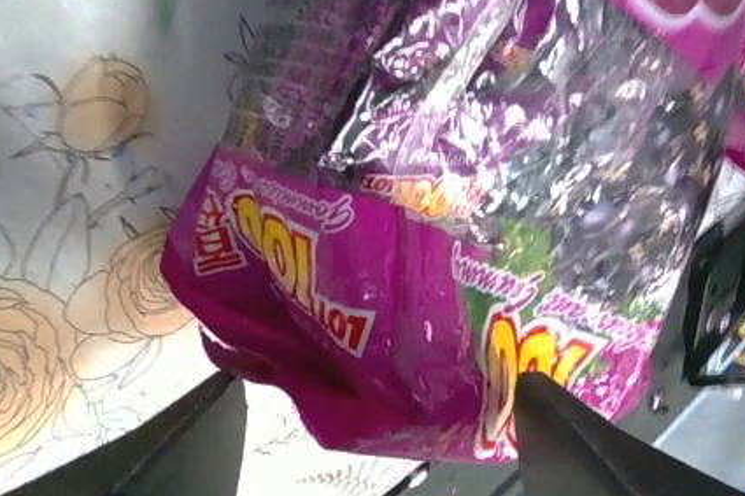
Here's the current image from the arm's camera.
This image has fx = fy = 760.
Q1. What's the straight-line gap from fingertip to the purple bag seen at (433, 237)? Reply in plain English.
A1. From the end effector fingertips to the purple bag seen at (433, 237) it is 3.8 centimeters.

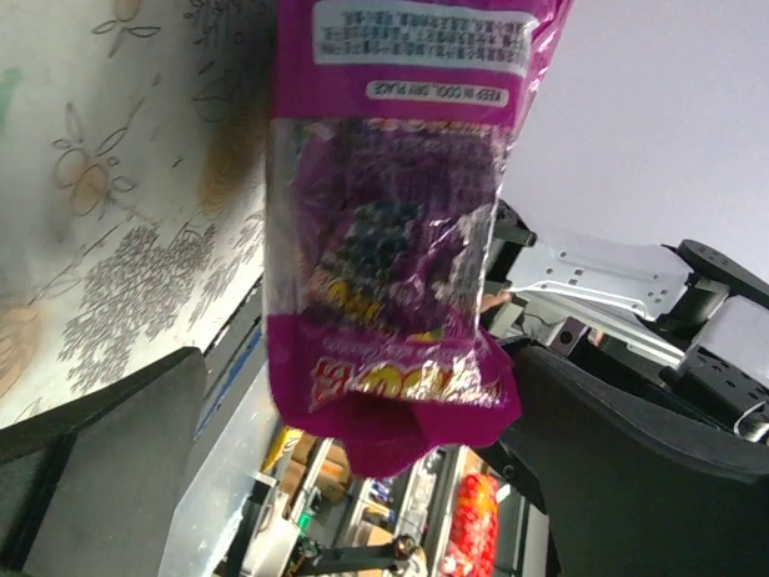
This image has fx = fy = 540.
Q2. What's the straight-line gap from fingertip to the bag seen at (412, 61)? Reply in plain English.
A2. From the end effector fingertips to the bag seen at (412, 61) it is 7.6 centimeters.

